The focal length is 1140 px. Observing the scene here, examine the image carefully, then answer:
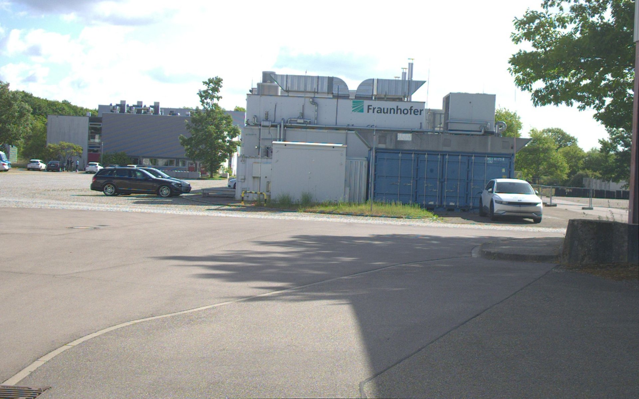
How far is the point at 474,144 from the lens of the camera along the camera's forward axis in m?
48.4

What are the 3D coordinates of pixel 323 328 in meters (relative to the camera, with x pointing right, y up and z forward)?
(0.06, -1.30, 11.23)

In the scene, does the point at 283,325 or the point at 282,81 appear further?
the point at 282,81

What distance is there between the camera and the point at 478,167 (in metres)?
48.4

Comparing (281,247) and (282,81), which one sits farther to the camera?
(282,81)

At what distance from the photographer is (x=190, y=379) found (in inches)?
339

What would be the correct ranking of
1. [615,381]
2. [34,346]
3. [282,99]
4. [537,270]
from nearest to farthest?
[615,381] → [34,346] → [537,270] → [282,99]

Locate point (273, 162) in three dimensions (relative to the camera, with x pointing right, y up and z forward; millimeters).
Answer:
(-1980, 1498, 51756)

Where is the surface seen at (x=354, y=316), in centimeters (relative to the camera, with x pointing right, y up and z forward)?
(40, -128, 1219)

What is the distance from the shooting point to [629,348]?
34.0ft

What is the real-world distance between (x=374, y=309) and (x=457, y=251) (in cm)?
973

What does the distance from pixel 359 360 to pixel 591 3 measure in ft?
80.3

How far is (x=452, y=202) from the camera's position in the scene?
48408mm

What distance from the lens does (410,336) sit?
1072 centimetres

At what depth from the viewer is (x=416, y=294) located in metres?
14.8

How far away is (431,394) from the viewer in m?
7.90

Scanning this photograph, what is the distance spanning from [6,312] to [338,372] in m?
4.59

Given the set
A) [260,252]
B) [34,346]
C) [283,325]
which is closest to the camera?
[34,346]

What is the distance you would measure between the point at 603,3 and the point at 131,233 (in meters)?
16.1

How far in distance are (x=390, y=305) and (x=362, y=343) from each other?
3119 mm

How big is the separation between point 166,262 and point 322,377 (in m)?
9.67

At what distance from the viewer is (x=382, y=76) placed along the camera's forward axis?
54.9 meters

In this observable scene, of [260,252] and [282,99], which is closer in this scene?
[260,252]
